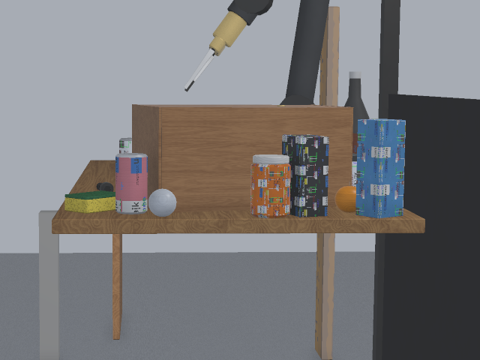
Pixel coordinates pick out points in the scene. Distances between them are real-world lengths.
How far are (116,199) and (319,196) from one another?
0.419 m

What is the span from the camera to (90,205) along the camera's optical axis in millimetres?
2099

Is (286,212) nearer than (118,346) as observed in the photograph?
Yes

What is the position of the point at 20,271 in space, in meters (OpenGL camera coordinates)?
(-1.316, -0.547, -6.107)

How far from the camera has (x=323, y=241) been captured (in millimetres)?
4195

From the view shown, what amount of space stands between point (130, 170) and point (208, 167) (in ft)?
0.563

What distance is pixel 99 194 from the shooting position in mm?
2138

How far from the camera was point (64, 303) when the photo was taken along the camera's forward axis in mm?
5251

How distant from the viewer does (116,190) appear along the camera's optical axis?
210.1 cm

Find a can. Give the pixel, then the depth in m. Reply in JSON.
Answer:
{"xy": [131, 183], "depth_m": 2.082}

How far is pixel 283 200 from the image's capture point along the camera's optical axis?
205.6 cm

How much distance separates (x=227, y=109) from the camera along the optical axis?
2.147 metres

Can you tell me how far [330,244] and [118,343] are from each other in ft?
3.458

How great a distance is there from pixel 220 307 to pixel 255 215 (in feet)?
10.473

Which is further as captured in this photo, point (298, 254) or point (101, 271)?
point (298, 254)

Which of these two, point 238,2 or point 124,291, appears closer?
point 238,2

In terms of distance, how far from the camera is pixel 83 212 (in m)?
2.100

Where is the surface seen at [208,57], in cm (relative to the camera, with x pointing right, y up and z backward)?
(-8.1, 31.9, -265.1)
